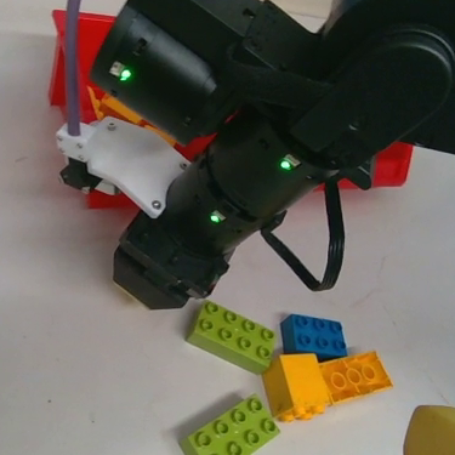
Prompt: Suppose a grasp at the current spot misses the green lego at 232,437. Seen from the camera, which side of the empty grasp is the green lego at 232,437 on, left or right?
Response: right

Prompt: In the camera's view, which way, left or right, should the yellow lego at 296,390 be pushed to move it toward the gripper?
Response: left

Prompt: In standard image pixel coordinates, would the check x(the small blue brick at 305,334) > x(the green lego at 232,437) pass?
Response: yes

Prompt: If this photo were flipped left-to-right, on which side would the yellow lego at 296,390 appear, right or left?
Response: left

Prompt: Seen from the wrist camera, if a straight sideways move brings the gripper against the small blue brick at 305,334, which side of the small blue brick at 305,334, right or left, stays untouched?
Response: right

